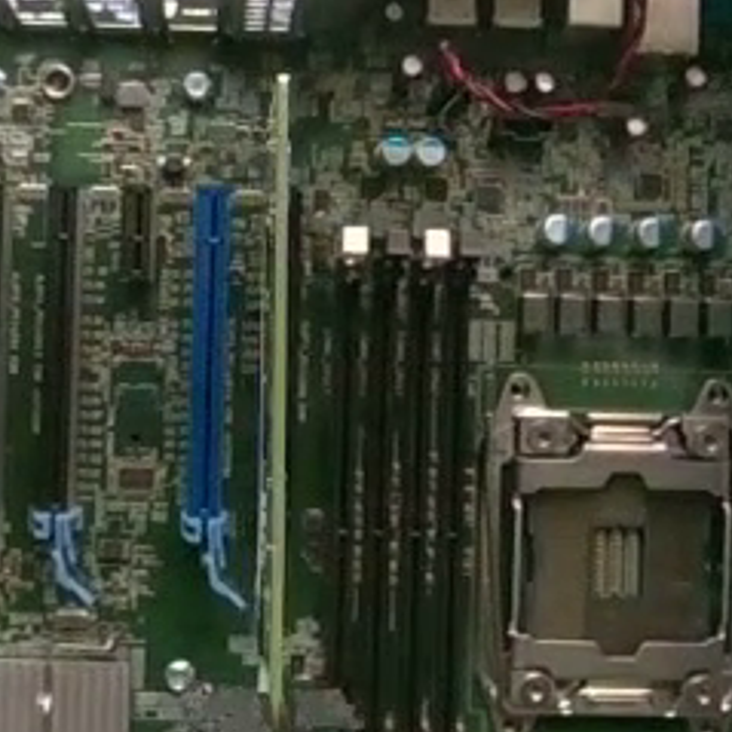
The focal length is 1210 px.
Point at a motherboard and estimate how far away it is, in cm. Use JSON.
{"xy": [228, 491], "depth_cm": 33.7}
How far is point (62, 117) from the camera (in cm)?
34.2
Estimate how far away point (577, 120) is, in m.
0.34
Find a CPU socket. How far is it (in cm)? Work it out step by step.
Position in the image: (617, 540)
Edge pixels: (614, 715), (623, 415)
Span in the image = sqrt((623 - 614)**2 + (715 - 415)**2) = 300 px
Real span ~ 8.3 cm
Depth = focal length * real span / span in the image = 1210 * 8.3 / 300 = 33.5 cm
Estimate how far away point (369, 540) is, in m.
0.34
